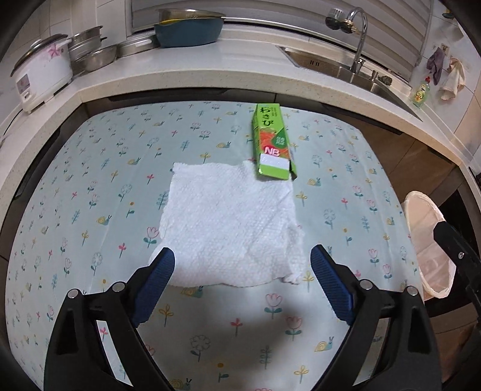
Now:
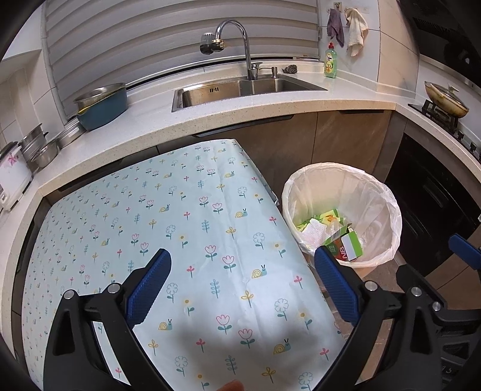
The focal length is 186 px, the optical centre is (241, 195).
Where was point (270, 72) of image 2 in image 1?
[368, 73]
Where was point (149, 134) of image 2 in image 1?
[279, 78]
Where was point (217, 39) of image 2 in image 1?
[349, 21]
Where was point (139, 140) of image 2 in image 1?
[263, 78]
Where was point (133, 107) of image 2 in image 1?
[221, 43]
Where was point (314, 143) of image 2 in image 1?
[398, 163]
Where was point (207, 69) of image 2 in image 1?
[312, 40]
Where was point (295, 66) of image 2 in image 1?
[390, 79]
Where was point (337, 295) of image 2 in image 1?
on the gripper
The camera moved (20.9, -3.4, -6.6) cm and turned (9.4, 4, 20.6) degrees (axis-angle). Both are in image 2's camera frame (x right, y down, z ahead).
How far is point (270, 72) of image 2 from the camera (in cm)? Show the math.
In image 1: (368, 73)
Lens distortion: too large to triangulate
Depth ≈ 84.2 cm
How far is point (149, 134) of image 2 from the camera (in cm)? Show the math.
In image 1: (279, 78)
Lens distortion: too large to triangulate
Depth ≈ 41.1 cm
